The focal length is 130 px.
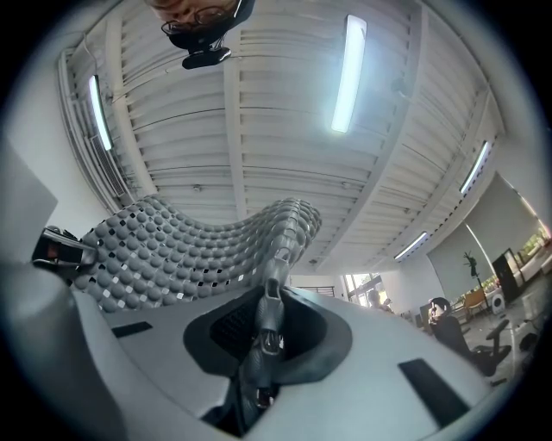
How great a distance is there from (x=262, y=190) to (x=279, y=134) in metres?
0.823

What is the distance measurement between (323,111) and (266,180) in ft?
3.702

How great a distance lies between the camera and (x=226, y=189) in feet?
6.305

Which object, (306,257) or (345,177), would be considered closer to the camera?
(345,177)

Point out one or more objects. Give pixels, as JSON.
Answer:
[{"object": "mat", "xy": [172, 250]}]

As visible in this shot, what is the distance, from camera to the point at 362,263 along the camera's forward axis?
3.616 metres

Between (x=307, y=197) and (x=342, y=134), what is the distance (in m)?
1.011

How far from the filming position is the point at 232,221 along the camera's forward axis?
246.4 centimetres

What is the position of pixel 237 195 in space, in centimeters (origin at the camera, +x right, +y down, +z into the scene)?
(-49.7, -39.9, 181.0)

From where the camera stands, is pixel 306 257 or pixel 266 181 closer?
pixel 266 181

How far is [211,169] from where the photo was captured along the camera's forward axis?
1678mm

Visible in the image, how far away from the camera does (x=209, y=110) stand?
112.4 cm

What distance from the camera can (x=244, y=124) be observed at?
1.276m

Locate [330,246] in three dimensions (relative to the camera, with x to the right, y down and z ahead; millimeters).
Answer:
(1292, 529, 2733)

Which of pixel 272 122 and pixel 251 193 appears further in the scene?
pixel 251 193

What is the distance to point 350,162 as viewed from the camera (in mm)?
1511

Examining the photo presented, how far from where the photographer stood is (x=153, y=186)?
181.7 cm

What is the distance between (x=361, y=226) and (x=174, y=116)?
360.3 centimetres
